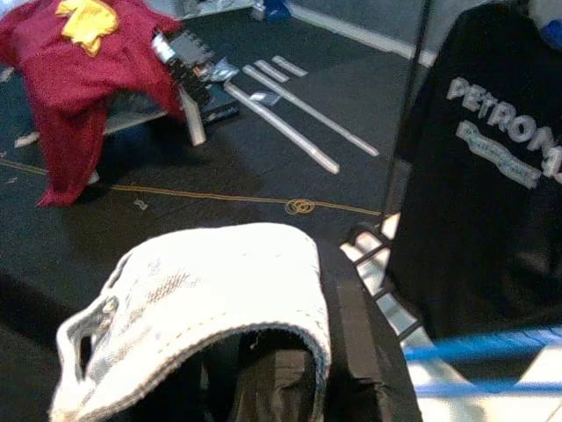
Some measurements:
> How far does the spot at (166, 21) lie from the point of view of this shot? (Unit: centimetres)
125.3
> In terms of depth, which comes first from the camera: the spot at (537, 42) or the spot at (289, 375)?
spot at (289, 375)
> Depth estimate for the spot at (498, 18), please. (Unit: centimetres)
50.2
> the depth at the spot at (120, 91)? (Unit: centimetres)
108.6
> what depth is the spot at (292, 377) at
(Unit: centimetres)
5.9
